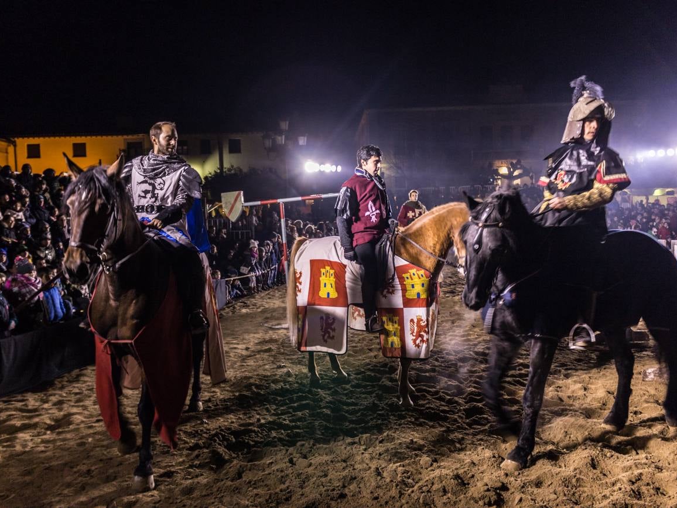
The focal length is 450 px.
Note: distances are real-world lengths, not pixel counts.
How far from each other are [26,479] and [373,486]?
117 inches

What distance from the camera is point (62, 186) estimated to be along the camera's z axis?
12736 mm

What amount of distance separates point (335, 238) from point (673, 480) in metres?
4.03

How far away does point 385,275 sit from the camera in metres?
5.18

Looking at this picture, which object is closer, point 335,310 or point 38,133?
point 335,310

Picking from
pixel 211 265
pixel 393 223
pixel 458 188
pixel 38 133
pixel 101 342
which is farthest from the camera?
pixel 38 133

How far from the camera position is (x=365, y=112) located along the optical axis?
1567 inches

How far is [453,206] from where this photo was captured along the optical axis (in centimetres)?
513

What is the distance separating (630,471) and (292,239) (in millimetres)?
14932

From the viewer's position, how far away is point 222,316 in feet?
36.4

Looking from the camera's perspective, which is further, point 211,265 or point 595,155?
point 211,265

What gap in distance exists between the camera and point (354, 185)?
5294mm

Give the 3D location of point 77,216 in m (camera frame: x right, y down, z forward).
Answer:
(-1.83, -0.26, 3.13)

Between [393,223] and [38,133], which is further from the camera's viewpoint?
[38,133]

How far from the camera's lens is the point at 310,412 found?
5.12 meters

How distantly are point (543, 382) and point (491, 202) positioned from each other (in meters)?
1.53

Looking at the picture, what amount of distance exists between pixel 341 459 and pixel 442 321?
6.19 metres

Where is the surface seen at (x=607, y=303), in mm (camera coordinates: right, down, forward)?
(2349, 436, 4005)

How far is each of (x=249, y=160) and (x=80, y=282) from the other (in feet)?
125

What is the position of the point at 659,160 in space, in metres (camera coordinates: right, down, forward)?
(22.43, -6.56, 32.10)

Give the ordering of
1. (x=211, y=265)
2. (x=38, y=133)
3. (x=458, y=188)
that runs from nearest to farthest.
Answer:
1. (x=211, y=265)
2. (x=458, y=188)
3. (x=38, y=133)

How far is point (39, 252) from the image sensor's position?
30.3 ft

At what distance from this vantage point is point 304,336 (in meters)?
5.69
